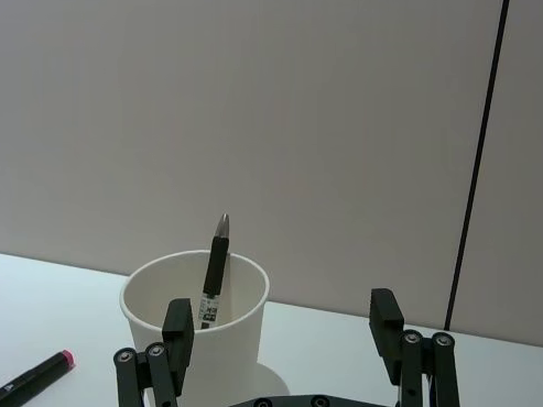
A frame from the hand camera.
How far away from the viewer does point <283, 67> sit?
A: 526 millimeters
B: 223 millimeters
C: 343 millimeters
C
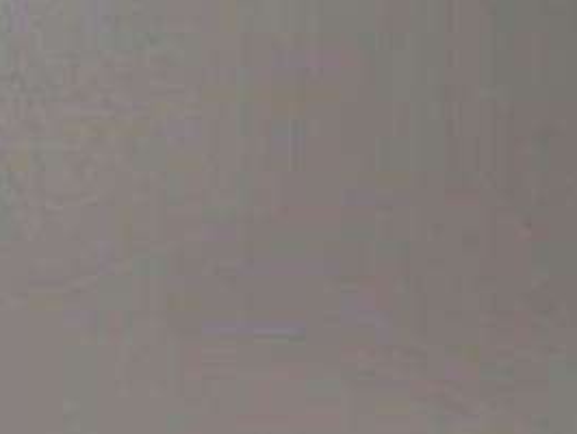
How far away from the viewer does point <506, 365> sit?
A: 391 millimeters
B: 256 millimeters
A
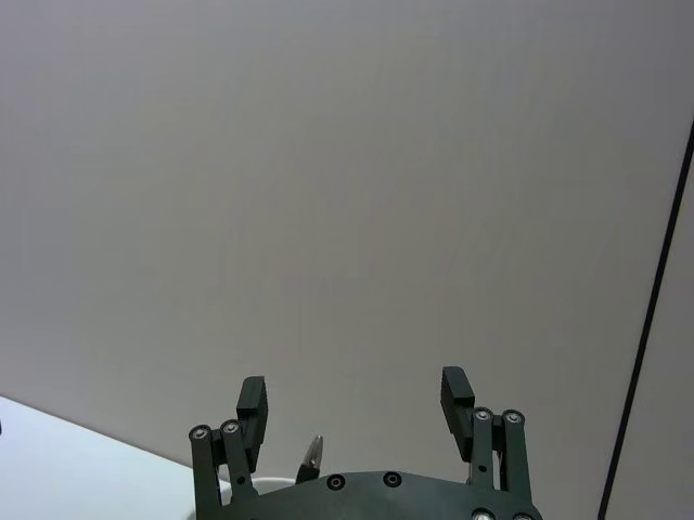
How far away from the viewer does point <153, 362> sit?
A: 286 millimeters
B: 404 millimeters
B
